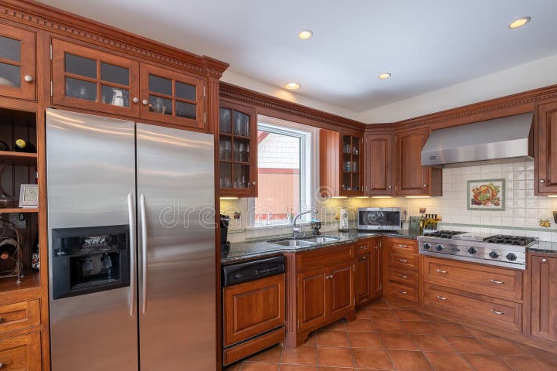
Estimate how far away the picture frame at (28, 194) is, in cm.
153.6
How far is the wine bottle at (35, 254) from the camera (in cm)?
172.0
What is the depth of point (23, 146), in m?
1.560
